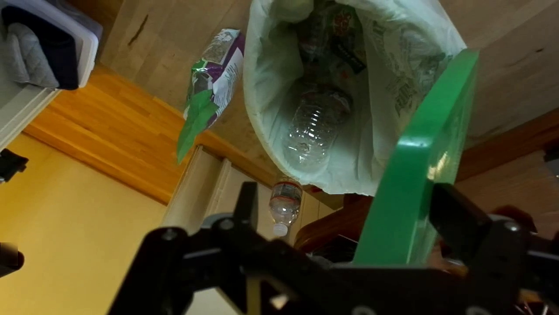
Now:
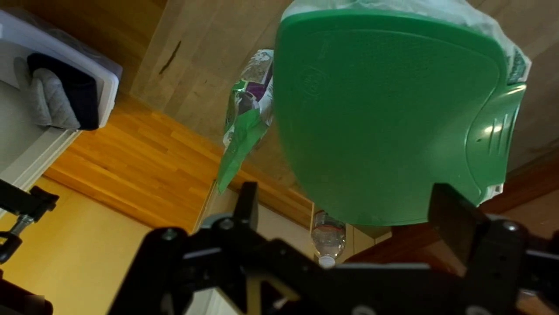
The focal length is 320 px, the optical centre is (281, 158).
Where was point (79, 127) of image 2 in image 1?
[58, 86]
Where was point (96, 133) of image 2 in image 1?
[77, 92]
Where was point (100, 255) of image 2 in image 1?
[82, 214]
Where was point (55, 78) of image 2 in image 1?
[31, 34]
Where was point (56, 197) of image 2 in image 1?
[26, 159]
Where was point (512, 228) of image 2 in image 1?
on the gripper
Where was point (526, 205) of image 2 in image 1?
hidden
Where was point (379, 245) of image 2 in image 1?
[331, 216]
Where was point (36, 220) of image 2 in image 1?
[6, 180]
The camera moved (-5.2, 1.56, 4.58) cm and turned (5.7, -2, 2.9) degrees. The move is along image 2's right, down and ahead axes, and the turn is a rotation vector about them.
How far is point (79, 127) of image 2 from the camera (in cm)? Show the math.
Same point in image 1: (58, 86)
Lens distortion: small
With the camera's turn undone = (58, 86) rotated by (-5.7, 2, -2.9) degrees = (75, 131)
Parallax in x = 75 - 79 = -4 px, too small to triangulate
Estimated depth ≈ 178.7 cm
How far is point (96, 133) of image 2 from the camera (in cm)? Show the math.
Same point in image 1: (77, 92)
Lens distortion: small
With the camera's turn undone = (77, 92) rotated by (-5.7, 2, -2.9) degrees = (93, 135)
Parallax in x = 93 - 96 = -3 px, too small to triangulate
Estimated depth ≈ 211.2 cm
